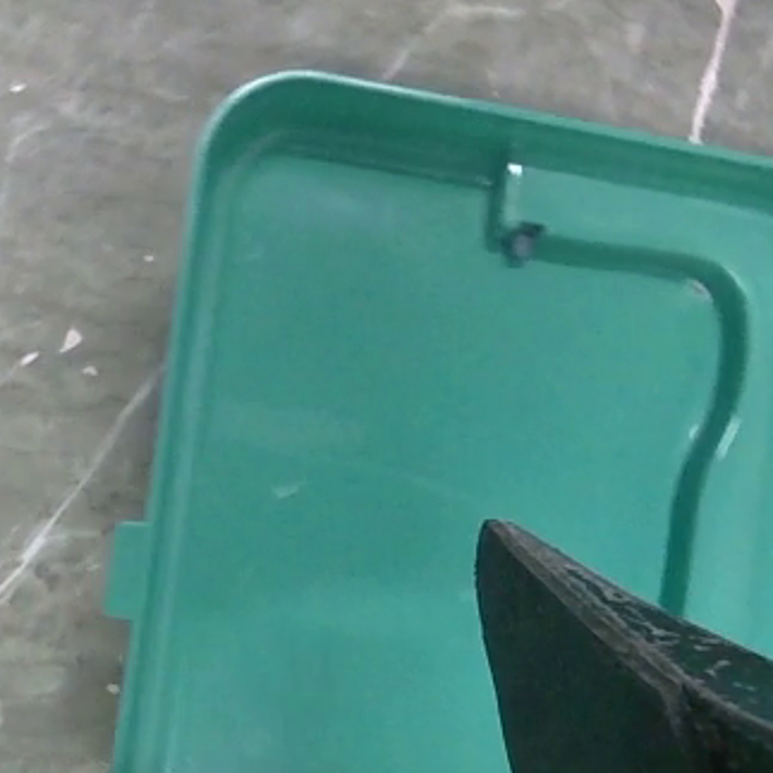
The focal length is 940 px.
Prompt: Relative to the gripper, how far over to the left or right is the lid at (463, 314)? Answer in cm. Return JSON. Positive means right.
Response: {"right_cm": 4.4}

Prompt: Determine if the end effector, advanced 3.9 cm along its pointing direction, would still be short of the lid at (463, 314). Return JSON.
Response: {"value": true}

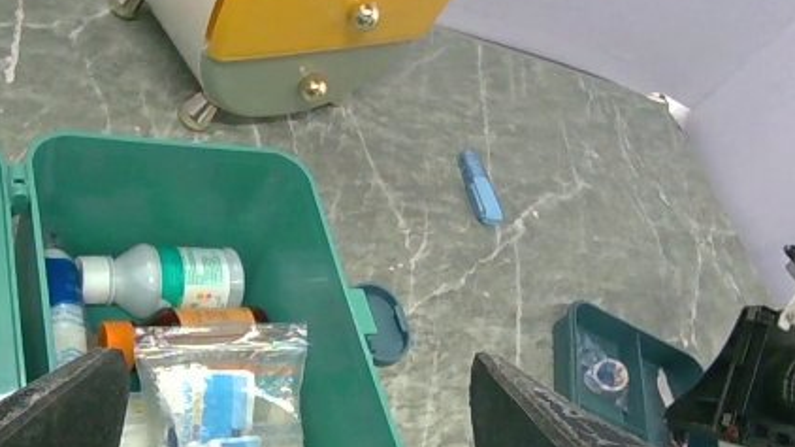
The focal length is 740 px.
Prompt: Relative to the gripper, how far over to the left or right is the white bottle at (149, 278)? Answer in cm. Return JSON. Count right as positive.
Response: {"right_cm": -10.8}

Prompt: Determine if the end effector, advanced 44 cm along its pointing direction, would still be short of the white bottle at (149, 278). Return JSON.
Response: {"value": false}

